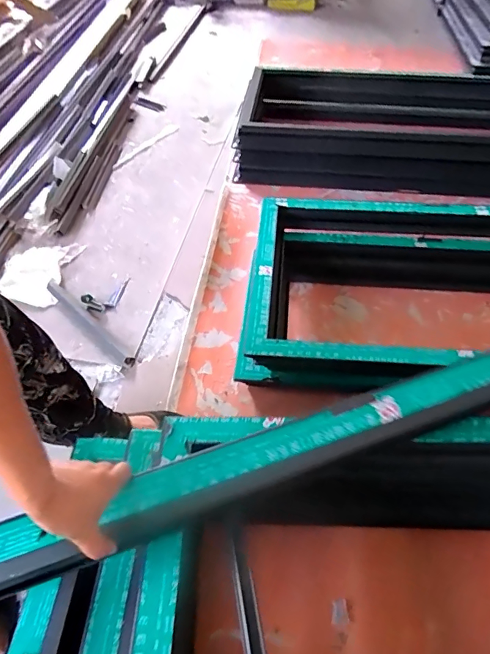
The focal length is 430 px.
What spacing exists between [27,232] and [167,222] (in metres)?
0.45

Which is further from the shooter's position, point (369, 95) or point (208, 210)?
point (369, 95)

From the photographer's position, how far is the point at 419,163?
5.109ft

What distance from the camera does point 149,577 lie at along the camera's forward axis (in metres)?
0.50

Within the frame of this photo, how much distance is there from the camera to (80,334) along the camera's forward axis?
1.20 m

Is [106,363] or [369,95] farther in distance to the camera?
[369,95]

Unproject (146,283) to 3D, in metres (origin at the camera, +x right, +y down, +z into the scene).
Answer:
(-0.294, -0.122, 1.337)

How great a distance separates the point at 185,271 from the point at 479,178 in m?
1.07

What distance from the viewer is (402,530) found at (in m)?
0.82

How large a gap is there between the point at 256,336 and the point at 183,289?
0.47 m

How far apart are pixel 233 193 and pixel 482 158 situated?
862 mm

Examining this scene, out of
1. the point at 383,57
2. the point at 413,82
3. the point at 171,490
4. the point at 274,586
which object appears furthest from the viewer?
the point at 383,57

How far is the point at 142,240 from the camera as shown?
146.7 cm

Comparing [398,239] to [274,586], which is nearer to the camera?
[274,586]

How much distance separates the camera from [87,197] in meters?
1.65

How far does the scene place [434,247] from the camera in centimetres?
123.3

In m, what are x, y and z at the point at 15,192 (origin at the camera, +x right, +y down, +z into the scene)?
(-0.824, -0.470, 1.655)

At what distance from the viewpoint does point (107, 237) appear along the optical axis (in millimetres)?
1483

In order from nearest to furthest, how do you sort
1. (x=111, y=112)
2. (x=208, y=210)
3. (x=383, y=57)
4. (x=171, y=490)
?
(x=171, y=490) < (x=208, y=210) < (x=111, y=112) < (x=383, y=57)

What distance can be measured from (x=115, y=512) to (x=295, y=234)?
0.96 m

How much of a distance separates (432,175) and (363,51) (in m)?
1.22

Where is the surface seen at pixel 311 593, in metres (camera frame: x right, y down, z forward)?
(0.121, 0.485, 0.731)

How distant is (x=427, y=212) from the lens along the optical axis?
1.22 meters
